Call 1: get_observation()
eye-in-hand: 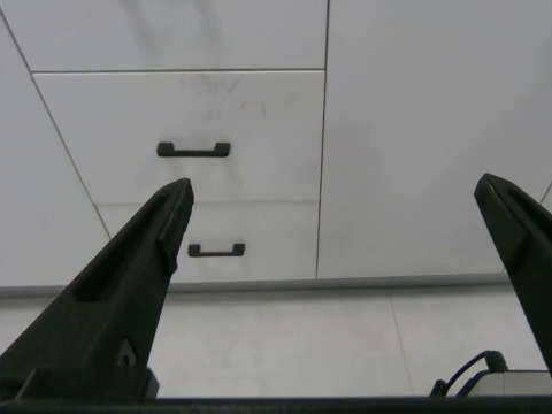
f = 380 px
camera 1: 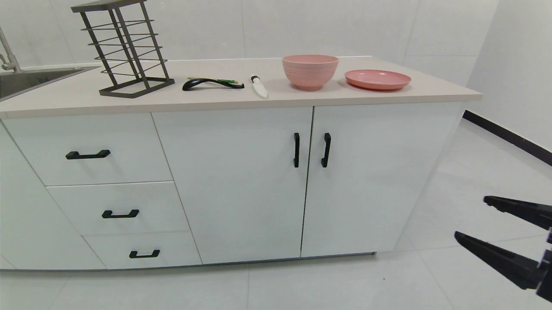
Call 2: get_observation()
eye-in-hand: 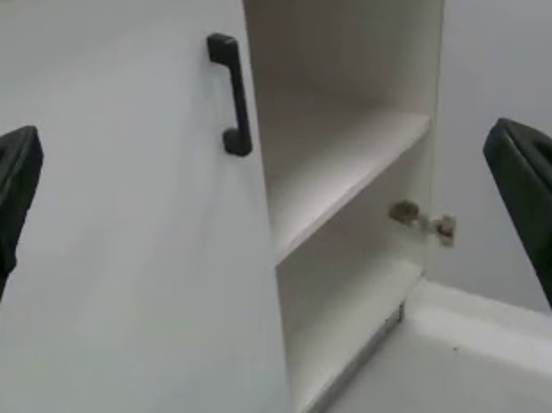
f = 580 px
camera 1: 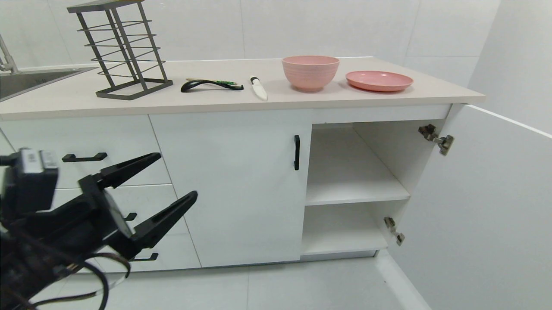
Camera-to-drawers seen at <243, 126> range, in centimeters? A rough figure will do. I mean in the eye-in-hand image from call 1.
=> Approximately 53 centimetres.
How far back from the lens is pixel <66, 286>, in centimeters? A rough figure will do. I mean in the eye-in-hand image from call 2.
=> Approximately 40 centimetres.
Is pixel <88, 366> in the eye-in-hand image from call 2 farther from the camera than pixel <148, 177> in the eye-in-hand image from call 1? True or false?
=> False.
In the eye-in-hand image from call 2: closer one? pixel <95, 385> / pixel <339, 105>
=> Pixel <95, 385>.
